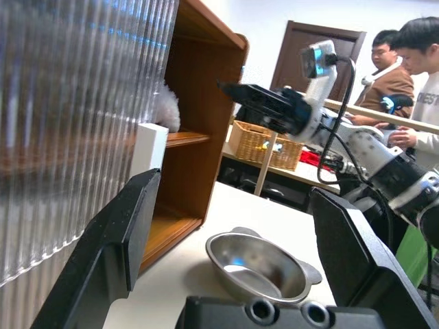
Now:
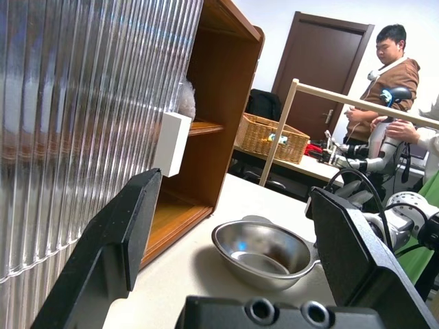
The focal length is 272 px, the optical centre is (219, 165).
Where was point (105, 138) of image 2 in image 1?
[70, 152]
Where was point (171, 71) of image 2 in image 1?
[145, 80]
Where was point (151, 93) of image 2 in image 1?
[123, 103]
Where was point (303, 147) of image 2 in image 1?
[298, 154]
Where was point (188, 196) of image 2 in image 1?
[177, 207]
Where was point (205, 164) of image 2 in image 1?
[193, 175]
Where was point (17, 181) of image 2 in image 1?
out of view
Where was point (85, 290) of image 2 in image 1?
on the gripper
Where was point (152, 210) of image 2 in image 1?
on the gripper
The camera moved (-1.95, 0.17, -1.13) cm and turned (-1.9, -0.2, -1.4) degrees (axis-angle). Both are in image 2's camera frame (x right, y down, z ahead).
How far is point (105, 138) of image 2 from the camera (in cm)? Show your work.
In image 1: (70, 152)
Lens distortion: small
Without the rotation = (70, 152) rotated by (1.9, 0.2, 1.4) degrees = (71, 139)
Shift in x = 71 − 105 = -34 px
Pixels from centre = 71 − 219 = -148 px
Depth = (focal length × move right − pixels from centre × move ahead) / shift = (272 × (-1.95) − (-148) × (-1.13)) / (-34) = (-530.4 − 167.24) / (-34) = -697.64 / (-34) = 20.5 cm
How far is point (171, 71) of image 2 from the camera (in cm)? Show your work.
In image 1: (145, 80)
Lens distortion: small
Without the rotation = (145, 80) rotated by (1.9, 0.2, 1.4) degrees = (147, 68)
Shift in x = 147 − 171 = -24 px
Pixels from centre = 147 − 219 = -72 px
Depth = (focal length × move right − pixels from centre × move ahead) / shift = (272 × (-1.95) − (-72) × (-1.13)) / (-24) = (-530.4 − 81.36) / (-24) = -611.76 / (-24) = 25.5 cm
